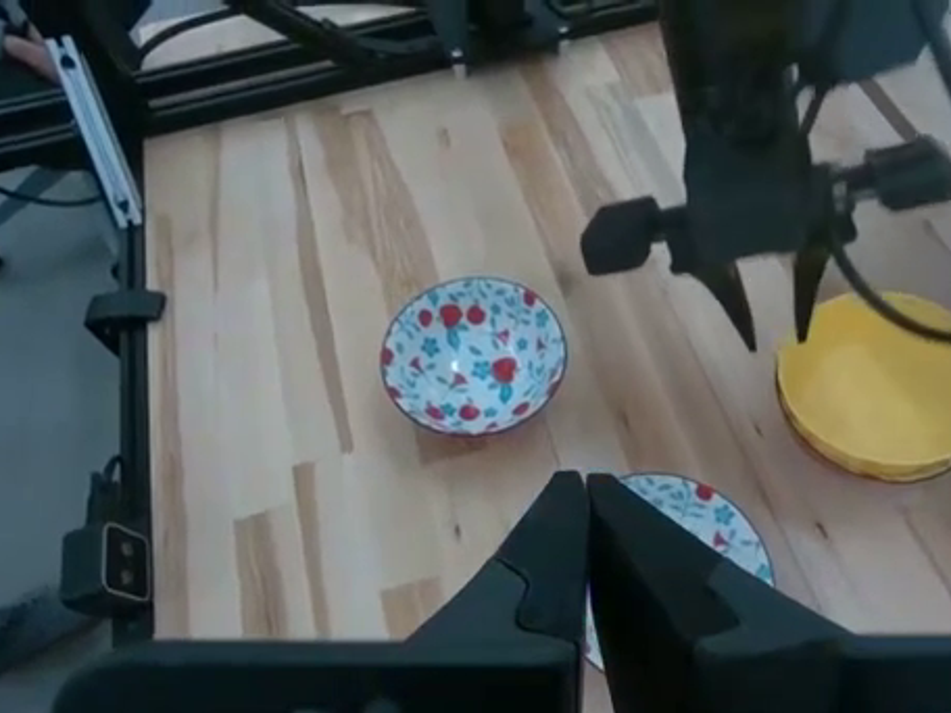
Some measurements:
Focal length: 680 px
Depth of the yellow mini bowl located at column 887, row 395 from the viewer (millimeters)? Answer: The yellow mini bowl located at column 887, row 395 sits about 434 mm away.
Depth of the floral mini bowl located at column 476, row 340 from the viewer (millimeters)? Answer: The floral mini bowl located at column 476, row 340 sits about 491 mm away.
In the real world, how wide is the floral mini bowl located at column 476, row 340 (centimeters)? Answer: Best guess: 12.2 cm.
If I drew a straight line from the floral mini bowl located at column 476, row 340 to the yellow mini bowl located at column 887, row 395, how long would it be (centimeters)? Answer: I'd say 27.7 cm.
